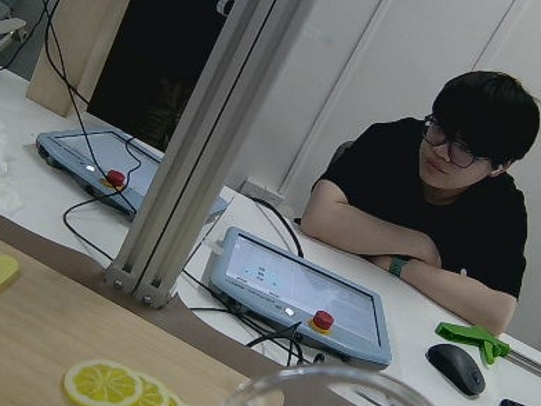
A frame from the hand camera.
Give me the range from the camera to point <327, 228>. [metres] 1.28
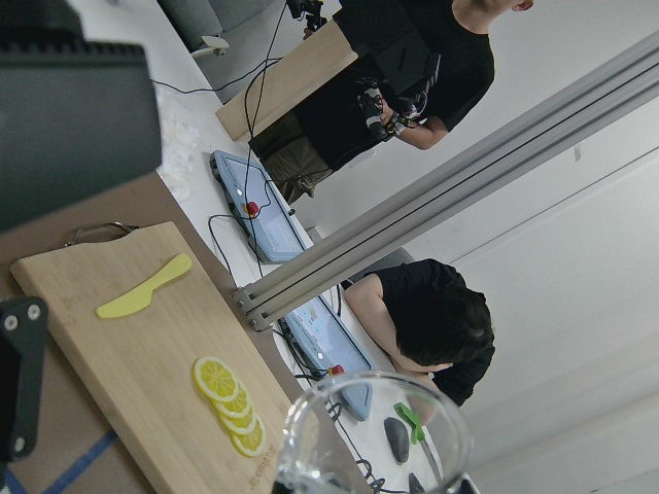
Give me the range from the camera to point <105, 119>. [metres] 0.10
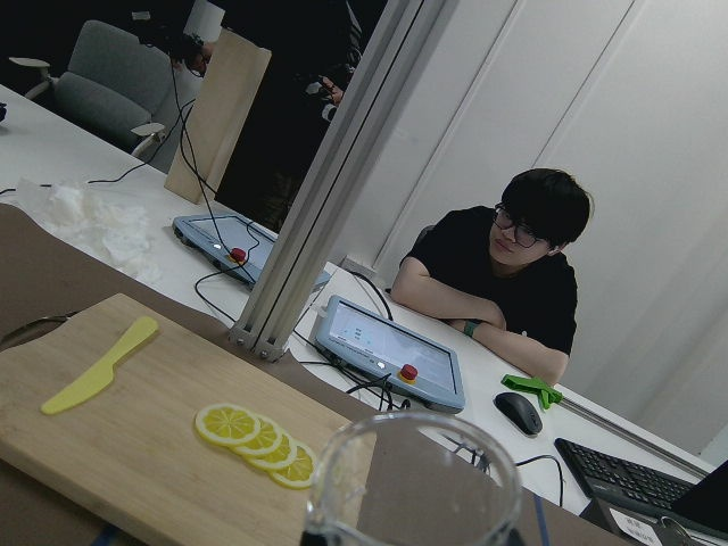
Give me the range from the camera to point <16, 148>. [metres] 1.08
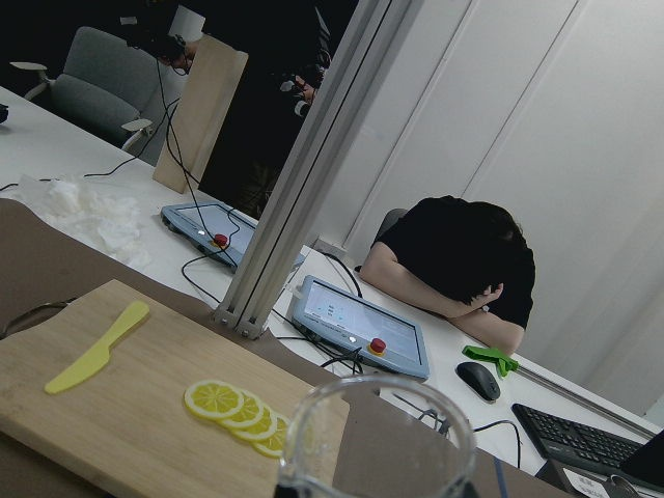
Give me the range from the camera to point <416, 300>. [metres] 1.28
